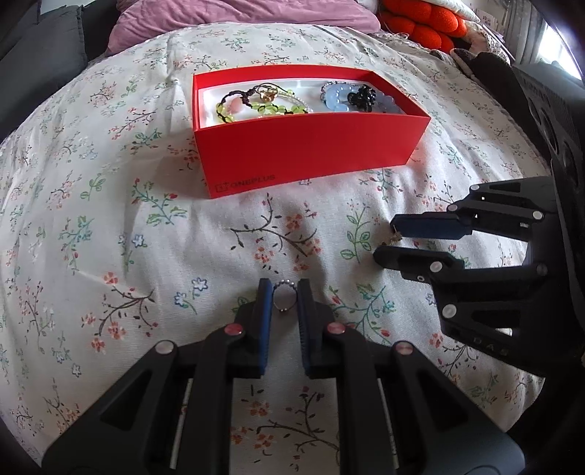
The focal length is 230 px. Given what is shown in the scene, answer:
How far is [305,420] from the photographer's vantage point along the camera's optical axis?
8.3 cm

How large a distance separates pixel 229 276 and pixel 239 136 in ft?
0.255

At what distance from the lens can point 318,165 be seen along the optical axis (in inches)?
6.02

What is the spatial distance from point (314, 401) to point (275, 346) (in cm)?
3.7

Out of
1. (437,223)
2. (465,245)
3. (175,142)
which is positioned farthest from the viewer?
(175,142)

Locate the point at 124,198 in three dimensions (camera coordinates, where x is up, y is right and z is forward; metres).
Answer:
(0.023, -0.117, 0.135)

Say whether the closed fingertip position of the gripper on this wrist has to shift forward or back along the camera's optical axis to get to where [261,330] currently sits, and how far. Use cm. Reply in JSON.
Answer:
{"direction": "back", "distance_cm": 5.1}

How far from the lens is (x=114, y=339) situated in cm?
9.1

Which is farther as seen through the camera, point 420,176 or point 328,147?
point 420,176

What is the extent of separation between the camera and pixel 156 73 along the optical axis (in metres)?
0.228

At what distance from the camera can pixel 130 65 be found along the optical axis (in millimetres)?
227

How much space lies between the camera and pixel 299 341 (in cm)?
10.6

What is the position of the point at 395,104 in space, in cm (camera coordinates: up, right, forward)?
(11.6, 10.4, 16.5)

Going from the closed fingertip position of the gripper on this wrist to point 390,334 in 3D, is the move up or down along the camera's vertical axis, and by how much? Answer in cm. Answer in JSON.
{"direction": "down", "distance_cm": 2.5}

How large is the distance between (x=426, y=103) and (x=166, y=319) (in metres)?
0.418

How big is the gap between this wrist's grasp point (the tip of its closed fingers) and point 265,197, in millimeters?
60

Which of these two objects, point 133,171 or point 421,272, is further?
point 133,171

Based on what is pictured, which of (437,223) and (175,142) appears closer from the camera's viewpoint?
(437,223)

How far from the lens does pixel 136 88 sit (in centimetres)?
22.4

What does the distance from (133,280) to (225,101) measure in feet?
0.420

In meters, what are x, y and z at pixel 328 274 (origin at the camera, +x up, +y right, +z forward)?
(-0.026, 0.026, 0.128)

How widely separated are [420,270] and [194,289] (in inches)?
4.88

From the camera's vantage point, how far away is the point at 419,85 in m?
0.296

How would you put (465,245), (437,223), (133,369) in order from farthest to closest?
(465,245)
(437,223)
(133,369)

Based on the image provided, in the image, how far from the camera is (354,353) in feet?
0.211

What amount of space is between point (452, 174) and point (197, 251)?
246 mm

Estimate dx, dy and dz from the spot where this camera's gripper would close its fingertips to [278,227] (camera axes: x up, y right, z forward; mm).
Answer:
(37, -3, 8)
